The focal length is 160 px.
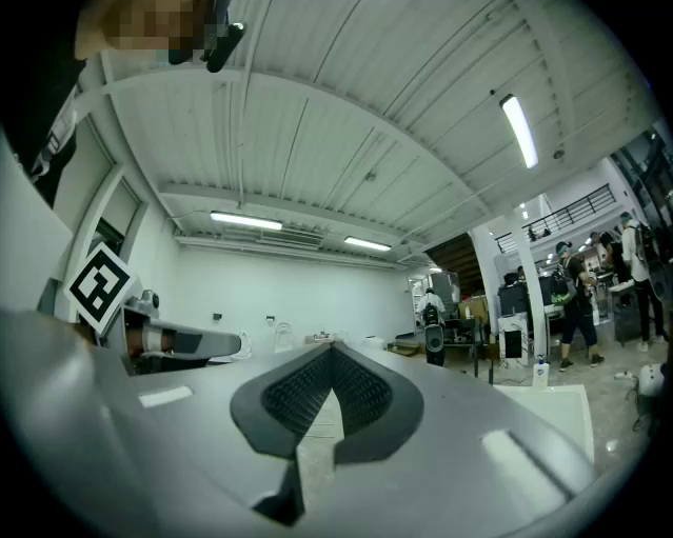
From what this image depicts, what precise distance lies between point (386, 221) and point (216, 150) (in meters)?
3.010

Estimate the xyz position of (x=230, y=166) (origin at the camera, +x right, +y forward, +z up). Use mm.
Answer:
(-1402, 1637, 1340)

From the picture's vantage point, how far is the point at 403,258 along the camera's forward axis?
4243 millimetres

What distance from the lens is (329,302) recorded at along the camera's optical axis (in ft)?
12.889

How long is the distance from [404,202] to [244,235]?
129.61 inches

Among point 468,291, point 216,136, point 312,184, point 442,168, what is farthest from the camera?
point 468,291

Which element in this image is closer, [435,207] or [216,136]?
[216,136]

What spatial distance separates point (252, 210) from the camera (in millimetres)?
2499

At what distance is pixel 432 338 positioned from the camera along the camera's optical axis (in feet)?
7.912

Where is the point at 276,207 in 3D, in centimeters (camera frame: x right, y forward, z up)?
(-93.5, 229.2, 94.9)

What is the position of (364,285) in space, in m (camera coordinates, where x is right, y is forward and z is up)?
(0.815, 4.508, -0.485)

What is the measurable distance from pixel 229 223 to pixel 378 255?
12.915 ft

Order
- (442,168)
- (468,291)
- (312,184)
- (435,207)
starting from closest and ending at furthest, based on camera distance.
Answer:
(442,168)
(312,184)
(435,207)
(468,291)

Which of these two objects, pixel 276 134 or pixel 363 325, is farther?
pixel 363 325

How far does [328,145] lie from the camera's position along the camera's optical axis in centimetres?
152.7

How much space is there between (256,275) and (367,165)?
3085 millimetres

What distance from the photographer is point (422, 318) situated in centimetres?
265.6

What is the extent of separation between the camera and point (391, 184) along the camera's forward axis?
6.910ft

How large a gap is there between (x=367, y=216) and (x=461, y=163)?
1.780 m

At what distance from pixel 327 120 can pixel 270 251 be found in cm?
271.2

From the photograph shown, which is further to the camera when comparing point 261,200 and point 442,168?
point 261,200

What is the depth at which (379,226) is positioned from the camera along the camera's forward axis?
3098 millimetres

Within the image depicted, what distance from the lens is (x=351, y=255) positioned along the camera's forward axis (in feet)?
14.380
